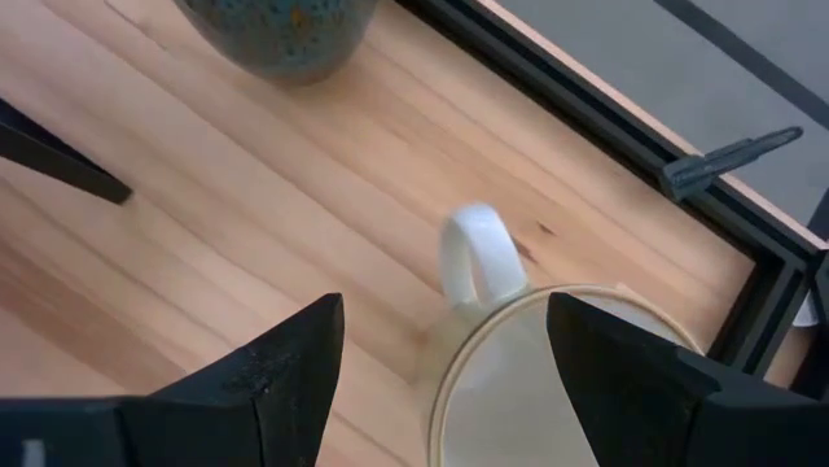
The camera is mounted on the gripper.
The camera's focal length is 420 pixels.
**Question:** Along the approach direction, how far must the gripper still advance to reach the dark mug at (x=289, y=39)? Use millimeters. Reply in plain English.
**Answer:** 105 mm ahead.

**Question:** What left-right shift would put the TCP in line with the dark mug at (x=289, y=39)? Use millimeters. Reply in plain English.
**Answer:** Estimate: 64 mm left.

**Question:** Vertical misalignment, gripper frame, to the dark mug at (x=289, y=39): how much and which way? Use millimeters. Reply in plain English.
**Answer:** 72 mm up in the tool frame.

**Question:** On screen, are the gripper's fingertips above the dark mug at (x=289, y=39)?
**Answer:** No.

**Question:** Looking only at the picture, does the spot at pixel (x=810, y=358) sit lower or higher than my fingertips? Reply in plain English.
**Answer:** The spot at pixel (x=810, y=358) is lower in the picture.

